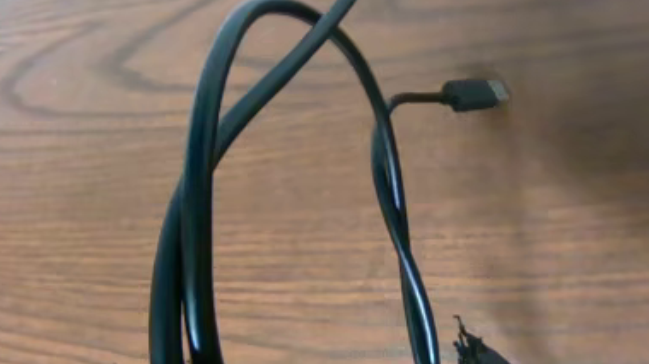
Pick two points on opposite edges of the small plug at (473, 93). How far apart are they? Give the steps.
Real size ≈ 3.0 cm
Endpoints: (445, 97), (506, 90)
Size in the image = √((506 − 445)² + (97 − 90)²) = 61 px
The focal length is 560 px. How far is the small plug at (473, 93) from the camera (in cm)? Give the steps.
Depth = focal length × real size / size in the image = 560 × 3.0 / 61 = 27.5 cm
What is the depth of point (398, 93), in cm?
29.9
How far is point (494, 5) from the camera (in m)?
0.290
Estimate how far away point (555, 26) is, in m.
0.274
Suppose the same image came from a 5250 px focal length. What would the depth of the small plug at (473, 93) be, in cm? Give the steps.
Depth = focal length × real size / size in the image = 5250 × 3.0 / 61 = 258.2 cm
